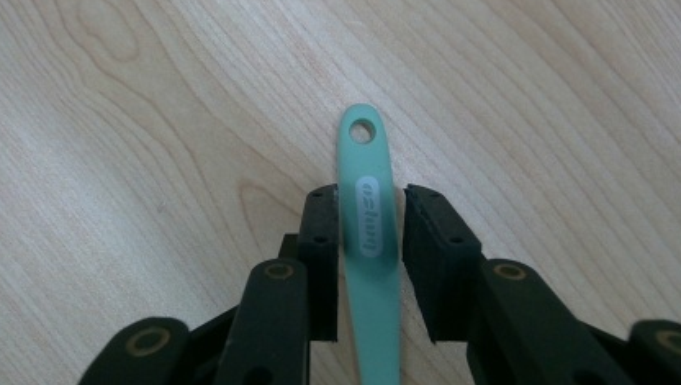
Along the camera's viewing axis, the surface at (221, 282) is 114 mm out.
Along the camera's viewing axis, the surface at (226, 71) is 113 mm out.
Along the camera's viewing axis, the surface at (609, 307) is 119 mm out.
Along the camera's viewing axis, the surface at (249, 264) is 114 mm out.
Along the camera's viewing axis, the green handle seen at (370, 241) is 92 mm out.
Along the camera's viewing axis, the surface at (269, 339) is 54 mm out.
